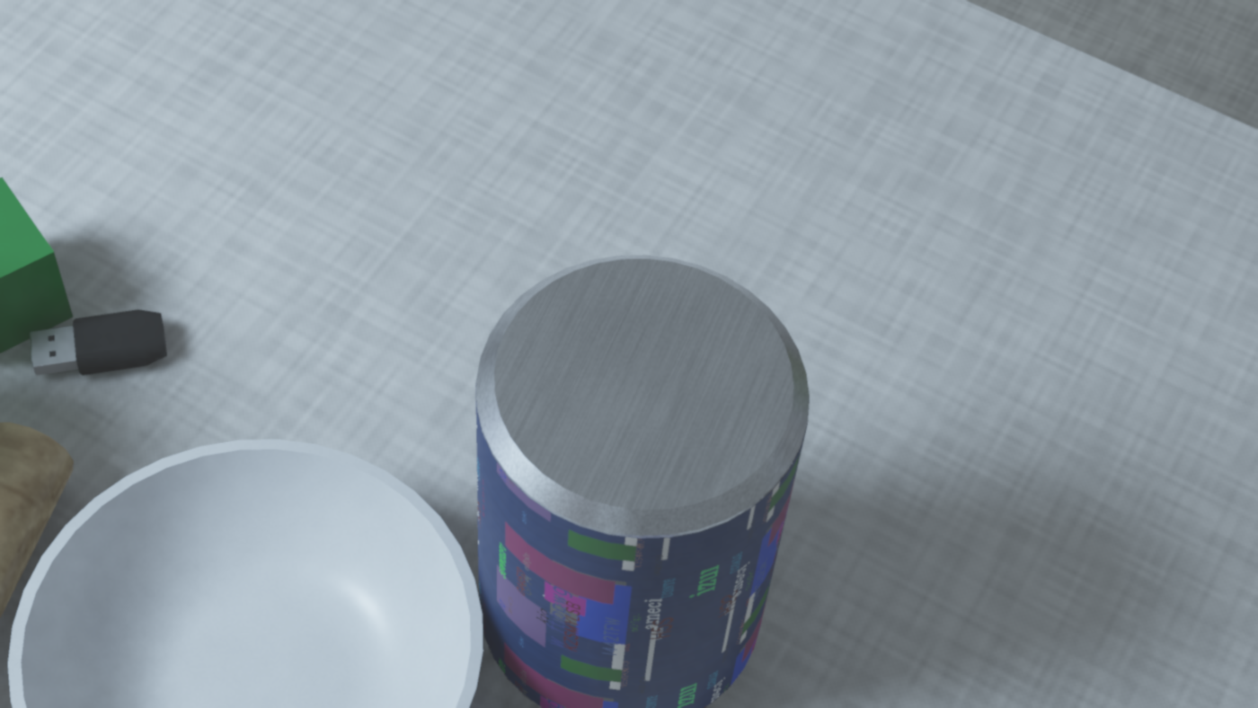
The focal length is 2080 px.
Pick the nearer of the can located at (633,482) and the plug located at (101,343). The can.
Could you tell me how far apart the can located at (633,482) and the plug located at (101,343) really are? 20.0 cm.
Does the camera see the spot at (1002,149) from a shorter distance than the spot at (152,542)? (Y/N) N.
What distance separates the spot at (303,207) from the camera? 61.7 cm.
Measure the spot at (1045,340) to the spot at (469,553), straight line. 18.0 cm.
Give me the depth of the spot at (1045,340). 60.4 cm.
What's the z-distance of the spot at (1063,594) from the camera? 55.8 cm.
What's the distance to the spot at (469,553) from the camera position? 55.5 cm.
